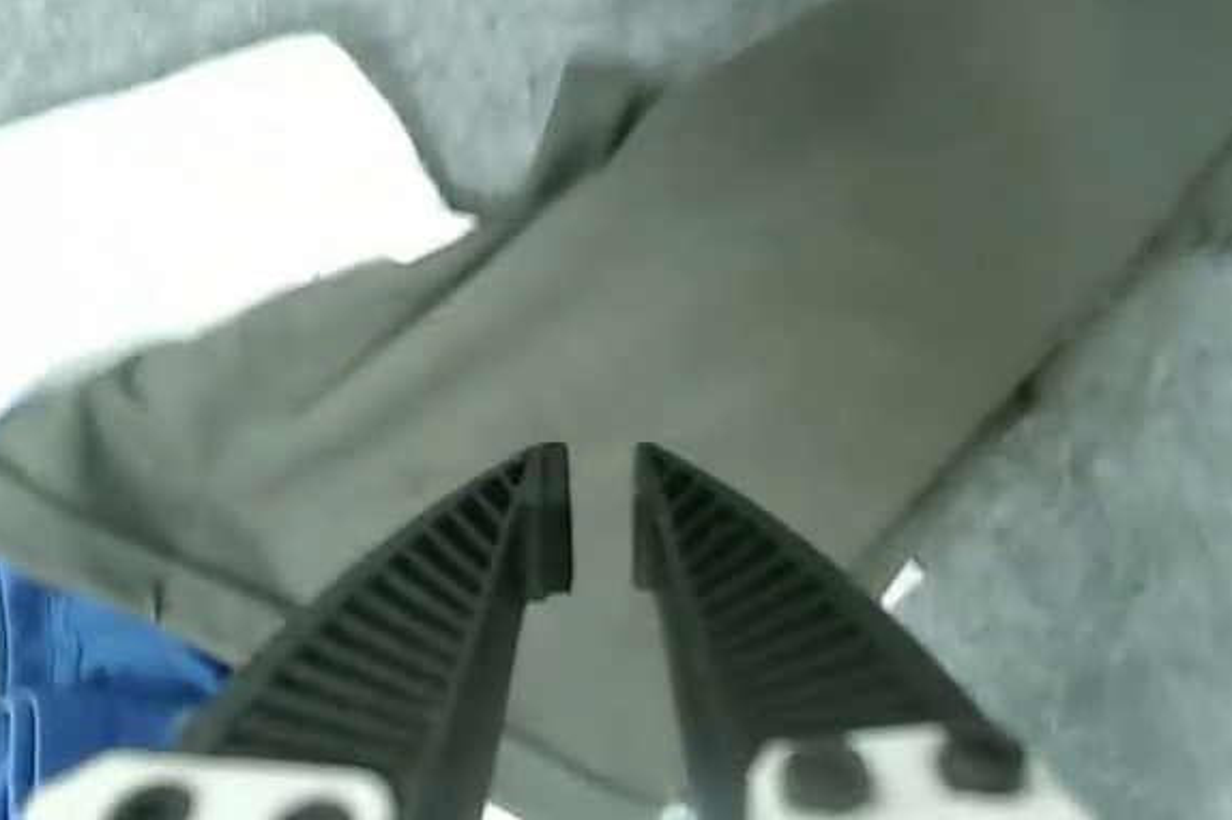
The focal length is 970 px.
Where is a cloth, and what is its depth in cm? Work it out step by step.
Location: (823, 260)
Edges: (585, 76), (873, 559)
Span in the image = √((873 - 585)² + (559 - 76)²) = 562 px
True span ≈ 14.5 cm
Distance from the camera = focal length × true span / span in the image = 970 × 14.5 / 562 = 25.0 cm
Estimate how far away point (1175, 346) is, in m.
0.236
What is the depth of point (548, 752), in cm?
25.3
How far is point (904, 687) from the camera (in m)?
0.085
